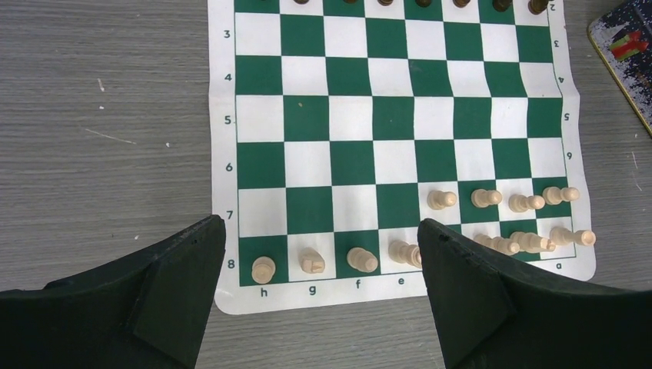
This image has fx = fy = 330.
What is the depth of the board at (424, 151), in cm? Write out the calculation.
Physical size: about 33.2 cm
Edges: (211, 157), (580, 147)
Size in the image = sqrt((580 - 211)^2 + (157 - 147)^2) = 369 px
Depth = focal length * physical size / size in the image = 330 * 33.2 / 369 = 29.7 cm
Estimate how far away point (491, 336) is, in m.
0.08
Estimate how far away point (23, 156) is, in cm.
23.7
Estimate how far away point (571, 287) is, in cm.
7.0
